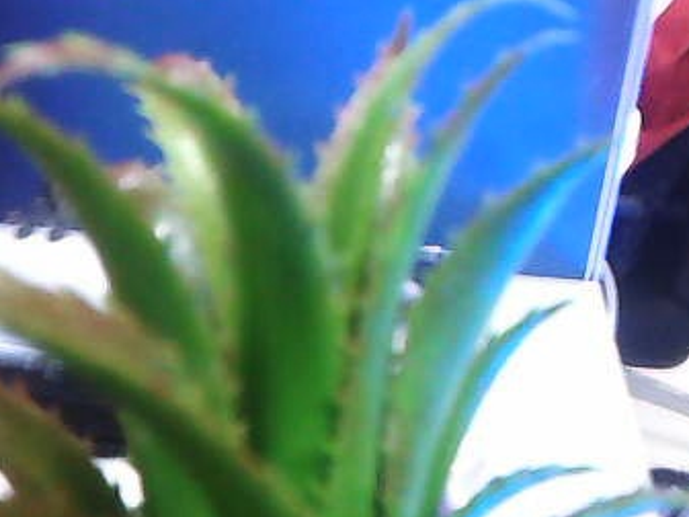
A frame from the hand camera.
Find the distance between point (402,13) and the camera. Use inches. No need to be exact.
25 inches
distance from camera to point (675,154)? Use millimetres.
1383 millimetres
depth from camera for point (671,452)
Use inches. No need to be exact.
68 inches
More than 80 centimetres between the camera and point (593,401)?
no
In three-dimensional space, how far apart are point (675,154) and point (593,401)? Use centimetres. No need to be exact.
93 centimetres
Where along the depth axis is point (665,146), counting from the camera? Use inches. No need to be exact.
54 inches
